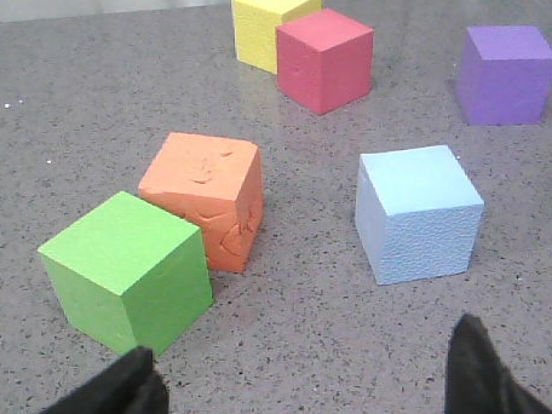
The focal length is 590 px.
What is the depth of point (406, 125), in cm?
51.3
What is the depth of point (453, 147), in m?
0.490
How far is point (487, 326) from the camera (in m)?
0.356
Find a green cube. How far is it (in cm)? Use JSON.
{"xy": [130, 269], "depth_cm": 30.1}
